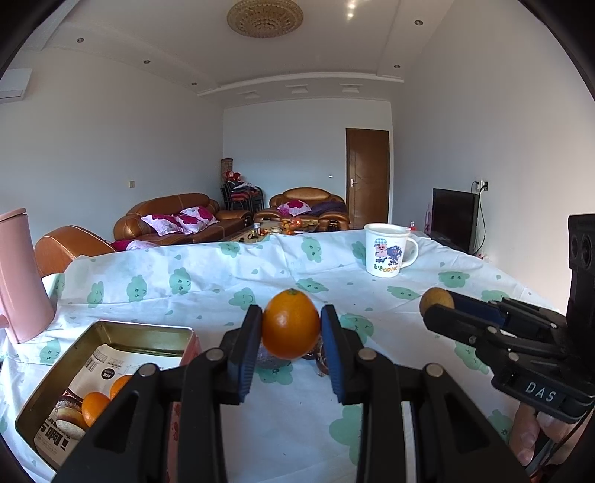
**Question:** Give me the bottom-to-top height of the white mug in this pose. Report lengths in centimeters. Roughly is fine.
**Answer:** As it sits, the white mug is 9 cm tall.

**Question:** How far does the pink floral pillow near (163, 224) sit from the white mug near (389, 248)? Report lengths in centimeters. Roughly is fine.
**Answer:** The distance from the white mug near (389, 248) to the pink floral pillow near (163, 224) is 243 cm.

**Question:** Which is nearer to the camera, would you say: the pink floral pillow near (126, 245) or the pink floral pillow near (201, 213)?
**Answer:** Looking at the pink floral pillow near (126, 245) and the pink floral pillow near (201, 213), what sits nearer the lens is the pink floral pillow near (126, 245).

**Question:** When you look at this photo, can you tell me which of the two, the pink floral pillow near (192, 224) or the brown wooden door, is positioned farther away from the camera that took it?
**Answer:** Between the pink floral pillow near (192, 224) and the brown wooden door, the one lying at greater depth is the brown wooden door.

